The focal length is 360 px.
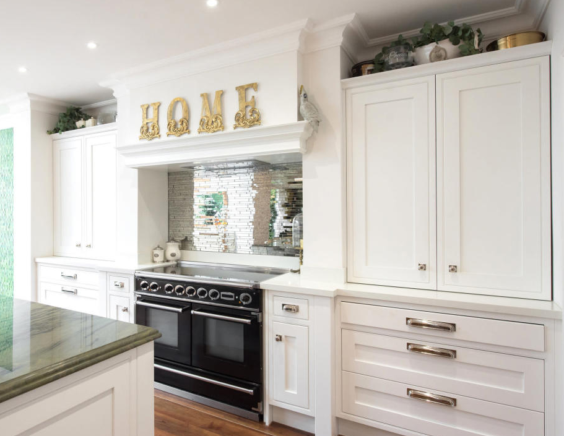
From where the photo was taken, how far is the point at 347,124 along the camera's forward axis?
2.32m

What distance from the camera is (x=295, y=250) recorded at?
2.85 metres

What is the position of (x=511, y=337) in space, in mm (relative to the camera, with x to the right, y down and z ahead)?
(1138, 594, 1763)

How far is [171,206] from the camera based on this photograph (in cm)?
353

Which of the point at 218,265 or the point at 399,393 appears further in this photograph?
the point at 218,265

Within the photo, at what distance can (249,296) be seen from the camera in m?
2.34

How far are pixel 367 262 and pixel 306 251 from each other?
42cm

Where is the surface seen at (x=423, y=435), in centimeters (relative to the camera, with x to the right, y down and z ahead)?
(78, 120, 196)

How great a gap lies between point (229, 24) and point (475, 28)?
1568 mm

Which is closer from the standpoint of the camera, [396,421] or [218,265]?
[396,421]

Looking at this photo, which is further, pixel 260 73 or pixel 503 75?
pixel 260 73

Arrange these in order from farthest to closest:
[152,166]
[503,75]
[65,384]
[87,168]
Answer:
[87,168] → [152,166] → [503,75] → [65,384]

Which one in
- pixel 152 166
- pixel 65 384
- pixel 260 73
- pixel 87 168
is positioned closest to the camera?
pixel 65 384

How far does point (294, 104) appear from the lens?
234 cm

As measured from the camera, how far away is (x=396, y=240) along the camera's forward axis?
85.8 inches

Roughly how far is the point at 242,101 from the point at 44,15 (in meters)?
1.28

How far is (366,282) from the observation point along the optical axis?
7.45 feet

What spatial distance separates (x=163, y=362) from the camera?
275 centimetres

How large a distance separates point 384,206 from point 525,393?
3.89 feet

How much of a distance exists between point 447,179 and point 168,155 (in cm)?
206

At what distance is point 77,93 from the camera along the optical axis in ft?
11.8

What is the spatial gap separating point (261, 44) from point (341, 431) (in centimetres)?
260

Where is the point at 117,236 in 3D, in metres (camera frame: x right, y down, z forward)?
(-1.54, 0.17, 3.32)
